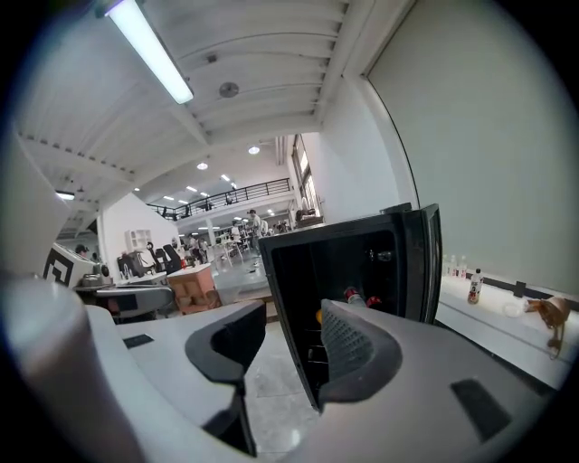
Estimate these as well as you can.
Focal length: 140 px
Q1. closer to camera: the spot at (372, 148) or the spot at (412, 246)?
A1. the spot at (412, 246)

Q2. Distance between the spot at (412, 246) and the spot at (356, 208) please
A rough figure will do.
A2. ~1.8 m

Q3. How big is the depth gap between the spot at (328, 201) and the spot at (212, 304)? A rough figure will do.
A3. ~0.9 m

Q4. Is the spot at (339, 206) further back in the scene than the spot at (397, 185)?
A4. yes

